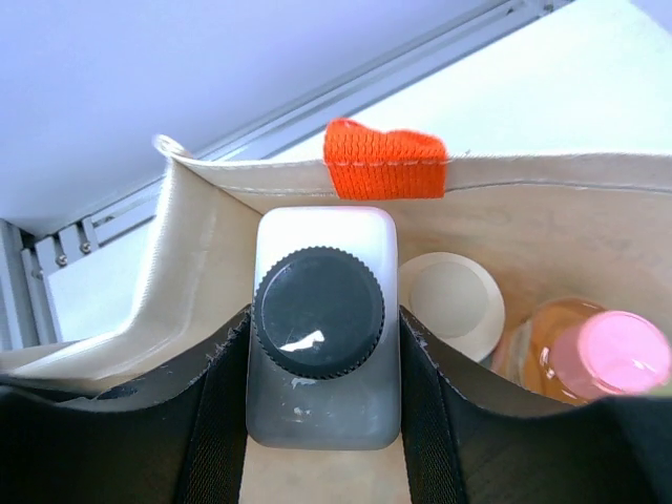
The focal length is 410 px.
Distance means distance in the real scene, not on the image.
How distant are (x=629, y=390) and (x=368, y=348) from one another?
4.23 inches

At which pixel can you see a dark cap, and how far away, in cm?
(321, 315), 10.1 cm

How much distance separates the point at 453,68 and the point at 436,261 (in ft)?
1.056

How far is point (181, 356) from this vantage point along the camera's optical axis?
0.096 meters

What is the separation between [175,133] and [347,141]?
0.415 metres

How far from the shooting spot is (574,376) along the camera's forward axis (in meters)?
0.149

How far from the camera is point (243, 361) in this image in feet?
0.367

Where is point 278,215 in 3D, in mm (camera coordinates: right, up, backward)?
(-18, 12, -129)

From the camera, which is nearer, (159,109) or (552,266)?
(552,266)

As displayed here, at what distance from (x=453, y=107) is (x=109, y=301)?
40.8 cm

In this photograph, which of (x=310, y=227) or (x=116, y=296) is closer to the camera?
(x=310, y=227)

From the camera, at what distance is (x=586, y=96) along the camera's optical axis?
16.42 inches

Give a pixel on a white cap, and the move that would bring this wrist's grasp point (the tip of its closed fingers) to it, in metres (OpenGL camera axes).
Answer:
(450, 301), offset (0.063, -0.004, -0.065)

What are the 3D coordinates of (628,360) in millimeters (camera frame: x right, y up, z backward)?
(106, -38, -147)

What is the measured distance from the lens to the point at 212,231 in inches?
7.16

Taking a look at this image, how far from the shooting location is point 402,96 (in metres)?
0.450

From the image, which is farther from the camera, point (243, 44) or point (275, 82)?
point (275, 82)

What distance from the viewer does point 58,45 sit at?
350 millimetres

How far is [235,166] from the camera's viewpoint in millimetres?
153

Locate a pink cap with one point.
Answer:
(621, 354)
